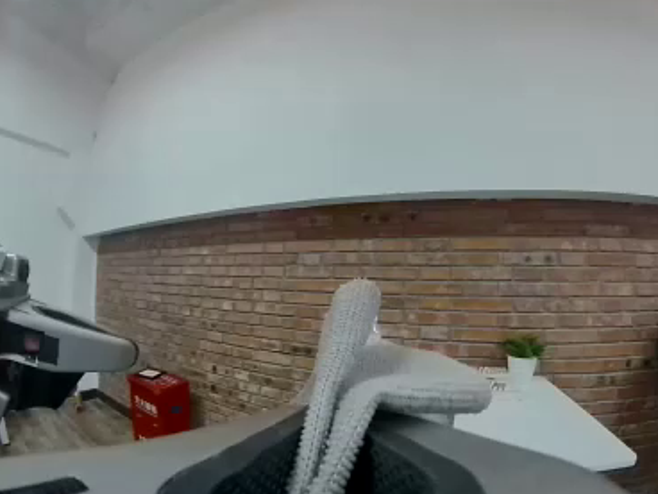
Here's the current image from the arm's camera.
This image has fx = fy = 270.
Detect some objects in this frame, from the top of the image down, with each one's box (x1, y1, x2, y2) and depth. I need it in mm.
green potted plant: [502, 335, 545, 392]; 804 mm
red box: [127, 372, 191, 440]; 1180 mm

